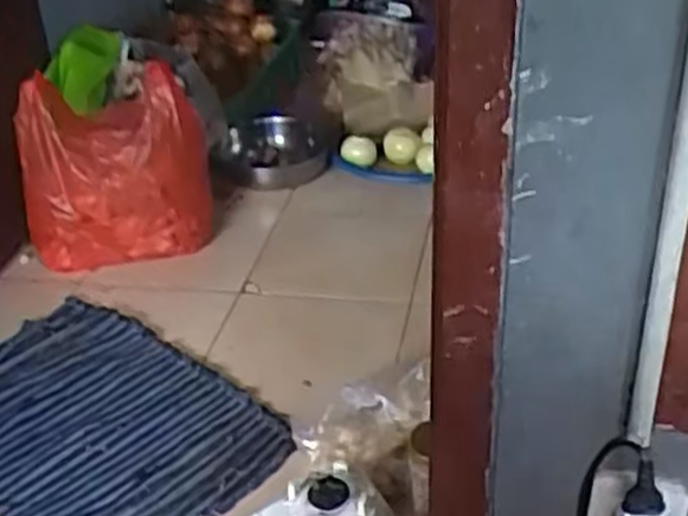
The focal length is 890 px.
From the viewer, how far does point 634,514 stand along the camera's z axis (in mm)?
682

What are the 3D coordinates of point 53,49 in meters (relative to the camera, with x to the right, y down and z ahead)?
(-0.492, -0.355, 1.537)

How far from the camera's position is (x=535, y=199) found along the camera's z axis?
583 mm

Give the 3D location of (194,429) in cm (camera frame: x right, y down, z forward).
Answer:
(-19.8, 22.8, 119.7)

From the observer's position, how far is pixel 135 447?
119.1 cm

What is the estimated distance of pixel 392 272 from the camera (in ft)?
4.594

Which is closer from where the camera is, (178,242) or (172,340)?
(172,340)

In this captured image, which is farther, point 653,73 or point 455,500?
point 455,500

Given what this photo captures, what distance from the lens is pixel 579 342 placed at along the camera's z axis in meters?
0.644

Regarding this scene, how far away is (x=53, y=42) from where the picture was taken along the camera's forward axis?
5.039 feet

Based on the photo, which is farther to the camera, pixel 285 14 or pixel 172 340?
pixel 285 14

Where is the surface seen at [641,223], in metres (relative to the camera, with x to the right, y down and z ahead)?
(0.198, -0.023, 0.586)

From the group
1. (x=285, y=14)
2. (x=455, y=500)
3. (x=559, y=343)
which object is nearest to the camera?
(x=559, y=343)

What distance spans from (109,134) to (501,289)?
0.944 metres

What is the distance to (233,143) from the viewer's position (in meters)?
1.671

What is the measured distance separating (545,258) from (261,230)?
0.963 meters

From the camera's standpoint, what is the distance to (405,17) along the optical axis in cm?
166.5

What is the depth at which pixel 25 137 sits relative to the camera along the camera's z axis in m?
1.386

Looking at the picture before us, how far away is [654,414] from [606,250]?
154 millimetres

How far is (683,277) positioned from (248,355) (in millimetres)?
790

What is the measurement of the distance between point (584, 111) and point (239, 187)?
1.108 metres

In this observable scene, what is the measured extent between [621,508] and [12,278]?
3.777 ft

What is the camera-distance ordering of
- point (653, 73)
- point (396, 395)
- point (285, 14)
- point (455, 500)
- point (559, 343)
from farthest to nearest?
point (285, 14)
point (396, 395)
point (455, 500)
point (559, 343)
point (653, 73)
